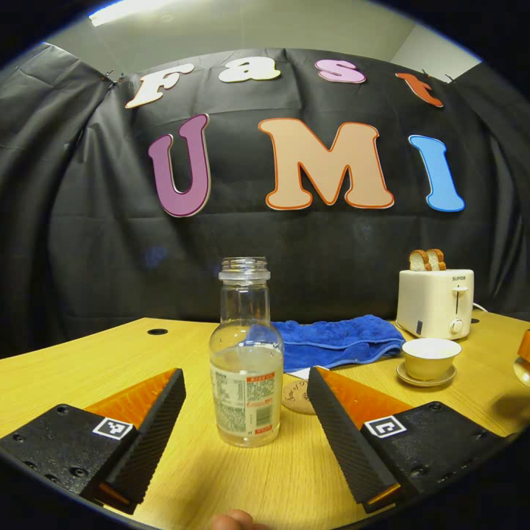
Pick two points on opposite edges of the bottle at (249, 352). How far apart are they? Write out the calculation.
True size ≈ 5.2 cm
Opposite edges: (210, 352), (283, 352)
Apparent size = 283 - 210 = 73 px
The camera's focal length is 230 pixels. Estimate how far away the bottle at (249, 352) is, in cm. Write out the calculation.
Depth = focal length · true size / apparent size = 230 · 5.2 / 73 = 16.4 cm
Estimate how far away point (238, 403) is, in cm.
15.1
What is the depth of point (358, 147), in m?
0.515
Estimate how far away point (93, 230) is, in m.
0.644
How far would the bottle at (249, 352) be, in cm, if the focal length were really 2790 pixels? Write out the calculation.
Depth = focal length · true size / apparent size = 2790 · 5.2 / 73 = 198.7 cm
